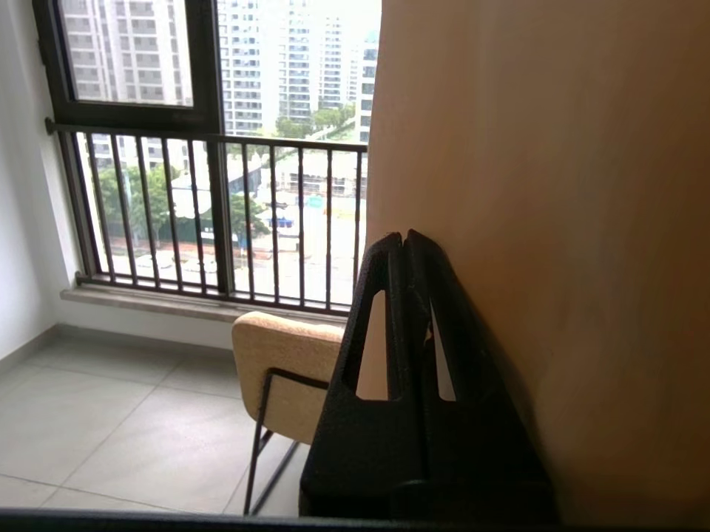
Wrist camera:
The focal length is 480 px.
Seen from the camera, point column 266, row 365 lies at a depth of 1.265 m.
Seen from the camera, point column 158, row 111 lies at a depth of 2.061 m.
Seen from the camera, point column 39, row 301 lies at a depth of 2.361 m.
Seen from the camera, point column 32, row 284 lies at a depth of 2.305 m.
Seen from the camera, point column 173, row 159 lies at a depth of 2.142 m.
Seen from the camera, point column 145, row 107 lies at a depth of 2.067 m.
